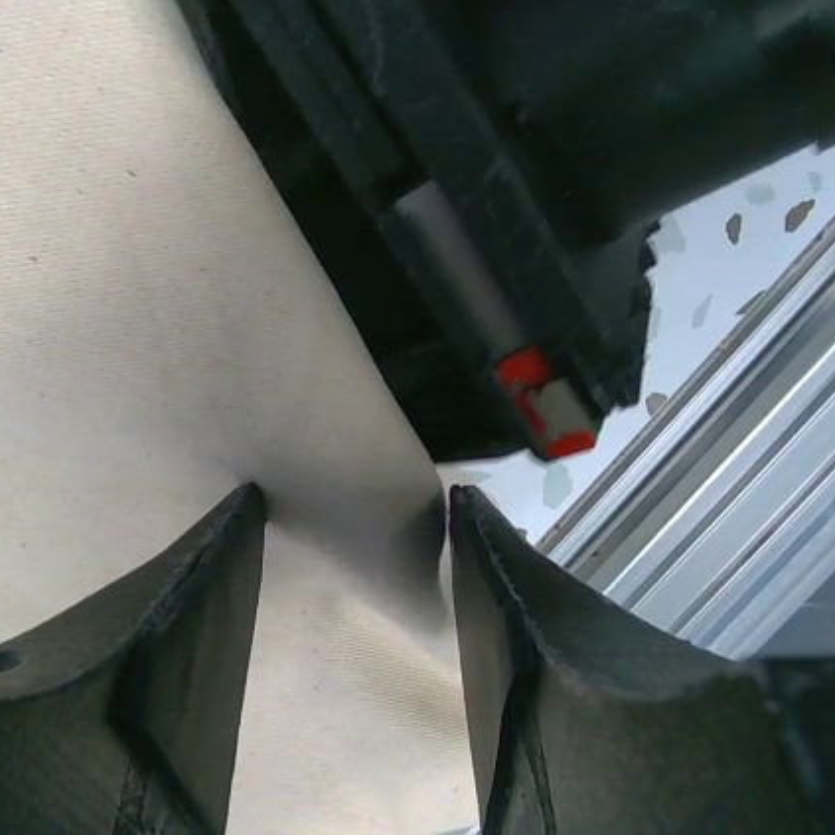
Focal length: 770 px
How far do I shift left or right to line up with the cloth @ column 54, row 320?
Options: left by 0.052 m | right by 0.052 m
left by 0.052 m
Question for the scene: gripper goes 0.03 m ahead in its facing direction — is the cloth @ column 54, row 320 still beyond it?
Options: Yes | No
No
